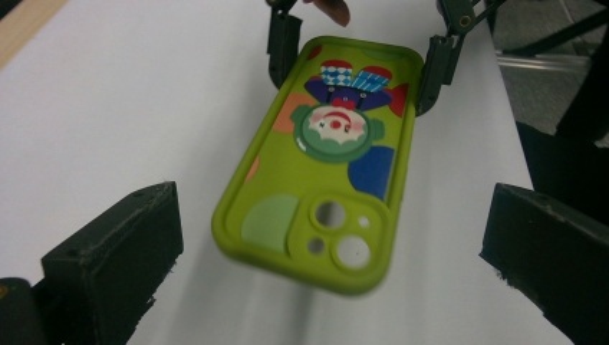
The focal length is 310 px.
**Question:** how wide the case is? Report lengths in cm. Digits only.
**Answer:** 7

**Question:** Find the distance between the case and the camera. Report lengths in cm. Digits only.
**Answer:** 14

